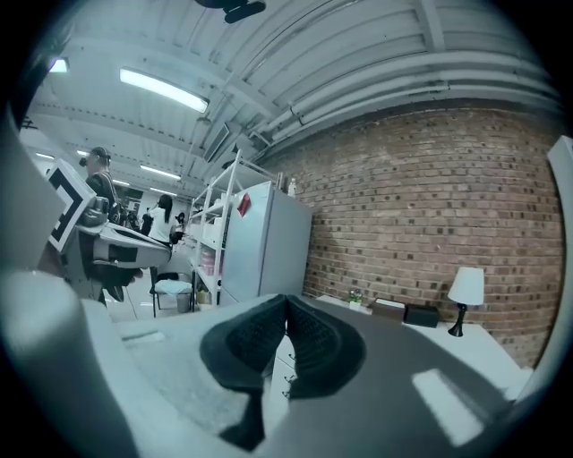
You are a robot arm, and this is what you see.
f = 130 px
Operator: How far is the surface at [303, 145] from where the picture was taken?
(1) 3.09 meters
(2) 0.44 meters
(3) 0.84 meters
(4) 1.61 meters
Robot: 4
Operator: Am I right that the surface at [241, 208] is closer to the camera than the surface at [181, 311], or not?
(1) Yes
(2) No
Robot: 1
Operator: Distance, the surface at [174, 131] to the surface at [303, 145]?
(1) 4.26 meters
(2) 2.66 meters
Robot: 2
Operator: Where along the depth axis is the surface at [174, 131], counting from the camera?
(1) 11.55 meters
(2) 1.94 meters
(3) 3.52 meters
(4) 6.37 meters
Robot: 2
